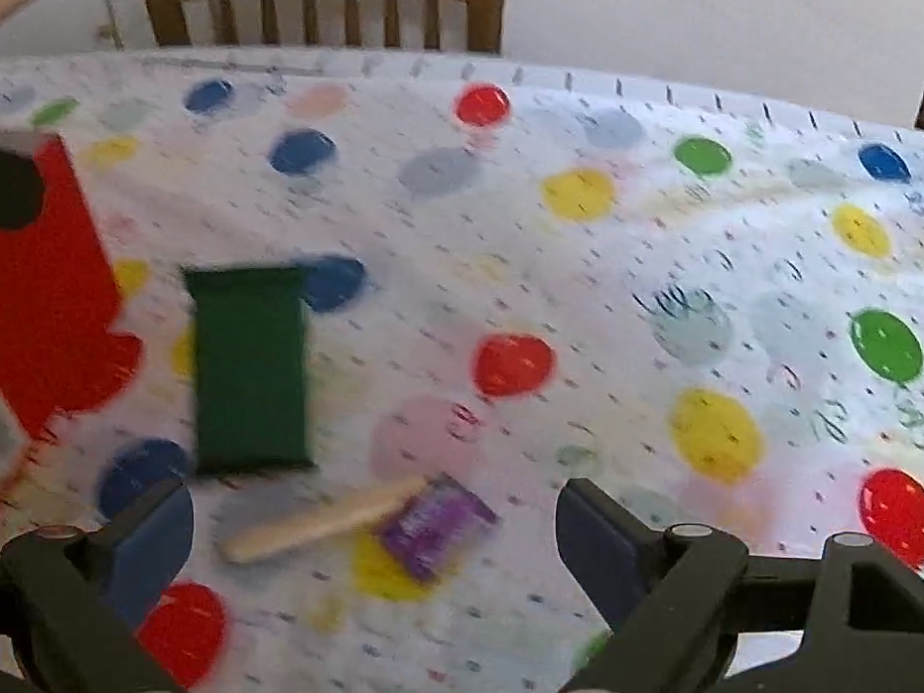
Q: From the tan stick-shaped snack @ (324, 522) to the small purple packet @ (434, 527): what is the 3D move in camera-relative left/right, up/down and forward/back?
[A] 4.0 centimetres to the right; 0.0 centimetres down; 0.5 centimetres back
[B] 4.0 centimetres to the left; 0.0 centimetres down; 0.5 centimetres back
A: A
Q: From the camera's view, to reach the small purple packet @ (434, 527), which way must the dark green packet @ (248, 368) travel horizontally?
[A] right
[B] left
A: A
Q: With an aperture of 9 centimetres, is the gripper too narrow for the dark green packet @ (248, 368)?
[A] No
[B] Yes
A: A
Q: Vertically in the frame, which direction is the small purple packet @ (434, 527) from the dark green packet @ (248, 368): down or up?
[A] up
[B] down
A: B
